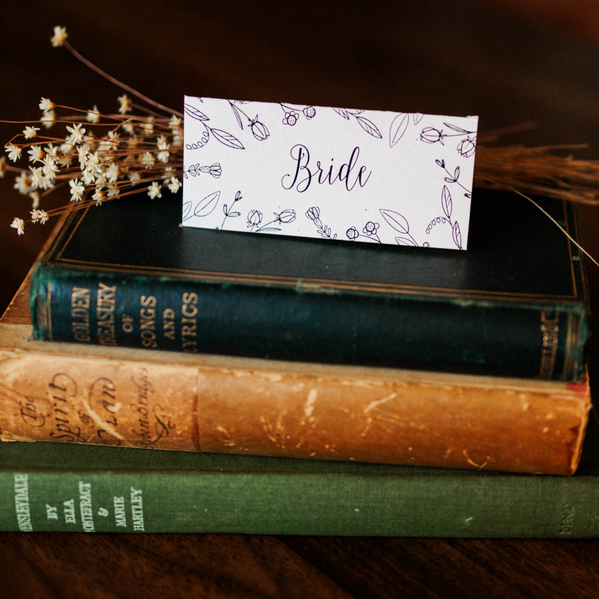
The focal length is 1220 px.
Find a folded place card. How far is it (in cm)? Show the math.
Position in the image: (328, 173)
Edge pixels: (184, 158), (469, 185)
Size in the image = sqrt((469 - 184)**2 + (185 - 158)**2) = 286 px
Real size ~ 9.2 cm
Distance from the camera = focal length * real size / size in the image = 1220 * 9.2 / 286 = 39.2 cm
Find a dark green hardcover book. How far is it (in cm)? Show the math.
Position in the image: (320, 291)
Edge pixels: (35, 279), (584, 304)
Size in the image = sqrt((584 - 35)**2 + (304 - 279)**2) = 550 px
Real size ~ 16.7 cm
Distance from the camera = focal length * real size / size in the image = 1220 * 16.7 / 550 = 37.0 cm
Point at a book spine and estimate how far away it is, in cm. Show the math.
Position in the image: (308, 326)
Edge pixels: (31, 300), (584, 342)
Size in the image = sqrt((584 - 31)**2 + (342 - 300)**2) = 555 px
Real size ~ 16.6 cm
Distance from the camera = focal length * real size / size in the image = 1220 * 16.6 / 555 = 36.5 cm
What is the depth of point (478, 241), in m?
0.400
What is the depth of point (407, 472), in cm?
37.9
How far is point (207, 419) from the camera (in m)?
0.374
